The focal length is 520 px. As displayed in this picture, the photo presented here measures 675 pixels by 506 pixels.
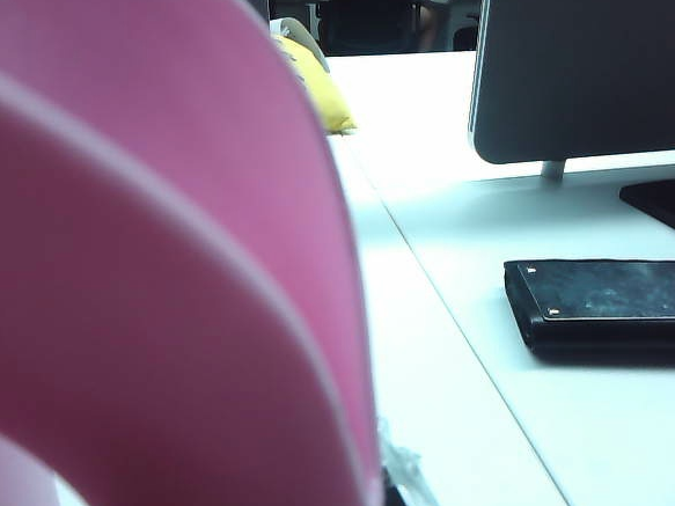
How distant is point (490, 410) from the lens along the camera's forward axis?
290 millimetres

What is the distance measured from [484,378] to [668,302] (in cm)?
12.6

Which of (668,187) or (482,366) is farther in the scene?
(668,187)

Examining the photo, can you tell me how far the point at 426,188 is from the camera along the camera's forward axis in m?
0.552

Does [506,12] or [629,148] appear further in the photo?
[629,148]

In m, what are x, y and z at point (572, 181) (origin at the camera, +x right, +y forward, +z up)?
(0.252, 0.564, 0.077)

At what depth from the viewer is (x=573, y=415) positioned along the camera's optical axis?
286mm

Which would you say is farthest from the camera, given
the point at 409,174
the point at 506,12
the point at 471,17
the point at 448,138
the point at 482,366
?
the point at 471,17

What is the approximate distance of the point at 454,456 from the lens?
0.264 m

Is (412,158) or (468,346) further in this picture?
(412,158)

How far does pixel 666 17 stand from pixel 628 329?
34.1cm

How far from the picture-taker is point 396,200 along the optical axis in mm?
527

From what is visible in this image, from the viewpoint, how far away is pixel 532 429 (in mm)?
278

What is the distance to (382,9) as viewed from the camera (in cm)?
262.2

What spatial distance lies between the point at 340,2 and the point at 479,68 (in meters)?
2.373

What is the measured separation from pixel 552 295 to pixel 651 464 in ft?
0.359

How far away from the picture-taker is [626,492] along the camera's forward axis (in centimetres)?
24.6

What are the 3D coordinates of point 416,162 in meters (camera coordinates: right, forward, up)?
(0.092, 0.616, 0.106)

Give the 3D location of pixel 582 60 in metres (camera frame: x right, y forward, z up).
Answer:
(0.230, 0.491, 0.180)

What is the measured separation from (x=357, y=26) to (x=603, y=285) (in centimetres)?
260.7

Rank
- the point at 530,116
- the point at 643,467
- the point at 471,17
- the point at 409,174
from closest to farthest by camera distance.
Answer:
the point at 643,467 → the point at 530,116 → the point at 409,174 → the point at 471,17

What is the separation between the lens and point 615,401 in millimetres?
294

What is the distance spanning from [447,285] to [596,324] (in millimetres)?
110
